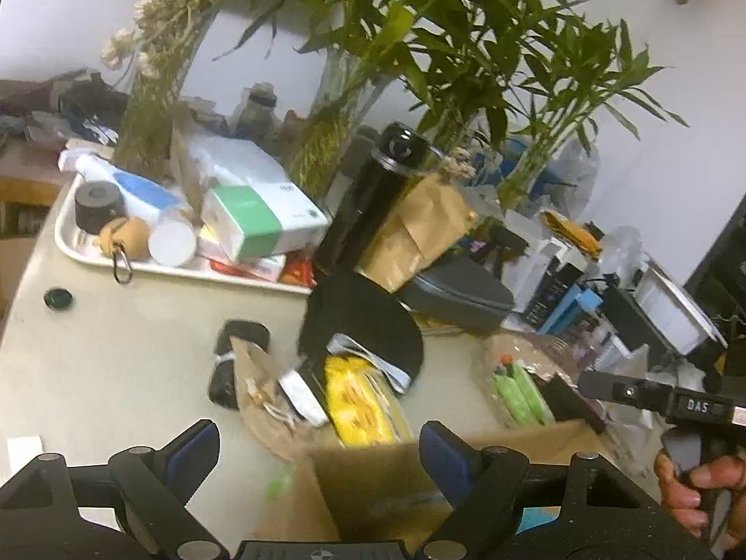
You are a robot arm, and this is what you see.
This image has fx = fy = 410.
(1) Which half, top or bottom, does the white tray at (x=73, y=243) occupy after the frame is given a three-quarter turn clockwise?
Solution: Bottom
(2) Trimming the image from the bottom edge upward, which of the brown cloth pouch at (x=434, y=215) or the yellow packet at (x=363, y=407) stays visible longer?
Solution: The brown cloth pouch
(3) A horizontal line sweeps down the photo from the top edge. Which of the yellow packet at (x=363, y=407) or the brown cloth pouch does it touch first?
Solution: The brown cloth pouch
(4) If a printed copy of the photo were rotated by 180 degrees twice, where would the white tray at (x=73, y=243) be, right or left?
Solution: Left
